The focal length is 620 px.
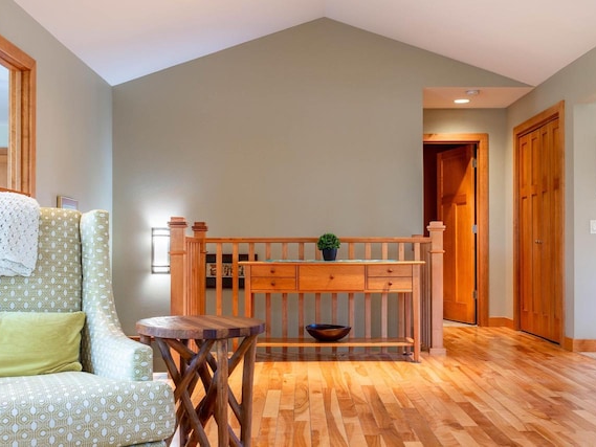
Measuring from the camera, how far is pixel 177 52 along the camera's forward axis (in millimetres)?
5732

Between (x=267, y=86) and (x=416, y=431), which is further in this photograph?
(x=267, y=86)

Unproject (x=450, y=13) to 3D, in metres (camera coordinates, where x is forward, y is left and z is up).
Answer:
(4.99, -1.25, 1.72)

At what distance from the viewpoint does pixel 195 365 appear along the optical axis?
7.36 feet

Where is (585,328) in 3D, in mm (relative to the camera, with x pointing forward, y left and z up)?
(5048, -2372, -866)

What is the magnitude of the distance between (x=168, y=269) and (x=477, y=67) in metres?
3.57

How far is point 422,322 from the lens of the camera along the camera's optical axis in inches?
206

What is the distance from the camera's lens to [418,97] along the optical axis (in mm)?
6015

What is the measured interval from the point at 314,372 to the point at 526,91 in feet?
11.9

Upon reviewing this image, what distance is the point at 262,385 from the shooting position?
3.92 metres

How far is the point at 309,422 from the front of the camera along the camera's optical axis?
308cm

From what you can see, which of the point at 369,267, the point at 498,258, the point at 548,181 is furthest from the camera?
the point at 498,258

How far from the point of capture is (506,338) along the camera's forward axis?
5.89 m

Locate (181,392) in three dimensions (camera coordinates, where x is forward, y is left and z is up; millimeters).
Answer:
(2276, 428, -621)

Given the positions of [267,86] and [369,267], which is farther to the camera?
[267,86]

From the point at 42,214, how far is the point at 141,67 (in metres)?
3.55

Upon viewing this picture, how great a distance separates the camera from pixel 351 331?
16.7 ft

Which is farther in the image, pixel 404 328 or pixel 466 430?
pixel 404 328

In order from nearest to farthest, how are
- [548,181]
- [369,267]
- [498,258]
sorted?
[369,267]
[548,181]
[498,258]

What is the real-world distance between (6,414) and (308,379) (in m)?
2.52

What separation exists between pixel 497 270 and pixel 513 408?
3557 mm

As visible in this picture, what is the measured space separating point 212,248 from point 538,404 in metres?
3.39

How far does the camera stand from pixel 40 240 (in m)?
2.53
